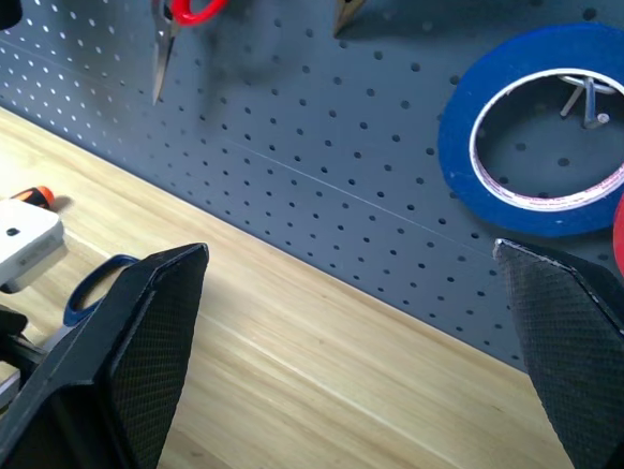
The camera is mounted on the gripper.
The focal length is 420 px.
sensor-to-table at <296, 386> distance (mm): 322
the pegboard at <329, 151> range from camera (mm): 312
the point at <375, 160>/the point at <362, 347> farther from lens: point at <362, 347>
the point at <333, 259> observed depth (mm): 390
the point at <251, 110> or the point at <379, 22> in front: point at <379, 22>
farther target (the point at <402, 237>, the point at <583, 172>): point at <402, 237>
dist the table at <296, 386> to the pegboard at <329, 151> (mm): 179
